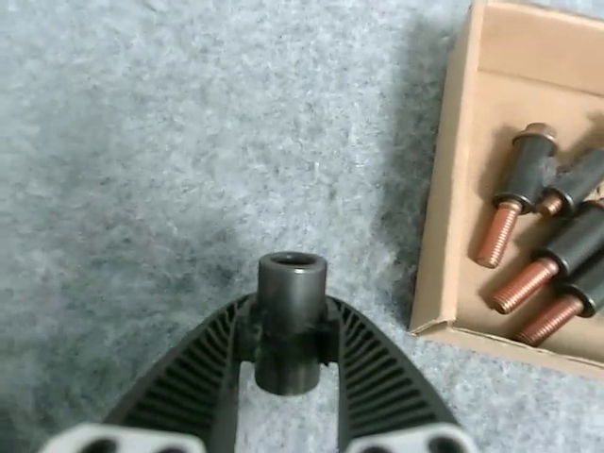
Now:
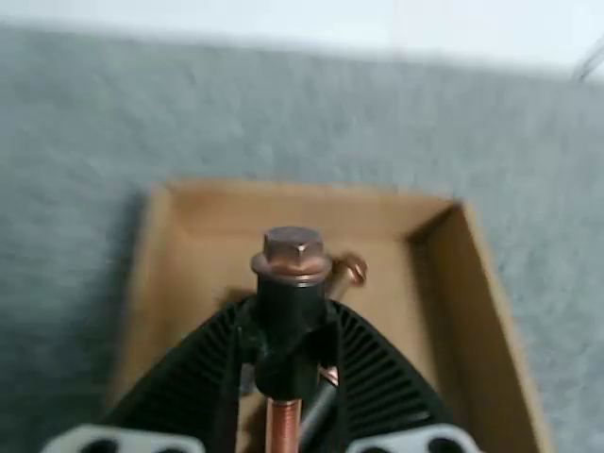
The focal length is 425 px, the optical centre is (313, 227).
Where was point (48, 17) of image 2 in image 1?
out of view
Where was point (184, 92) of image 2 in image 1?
out of view
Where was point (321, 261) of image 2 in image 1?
moved
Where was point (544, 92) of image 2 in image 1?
out of view
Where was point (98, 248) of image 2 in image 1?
[393, 65]
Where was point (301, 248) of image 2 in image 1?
moved
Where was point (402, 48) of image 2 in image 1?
out of view
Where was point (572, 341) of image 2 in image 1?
out of view
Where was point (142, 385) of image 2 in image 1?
on the gripper
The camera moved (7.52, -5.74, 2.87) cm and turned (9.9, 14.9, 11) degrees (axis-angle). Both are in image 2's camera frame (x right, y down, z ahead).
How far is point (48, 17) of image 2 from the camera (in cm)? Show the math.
Match in image 1: out of view, so can't triangulate
Estimated depth ≈ 30.6 cm
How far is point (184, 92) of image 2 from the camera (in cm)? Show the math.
Match in image 1: out of view, so can't triangulate
Estimated depth ≈ 29.5 cm
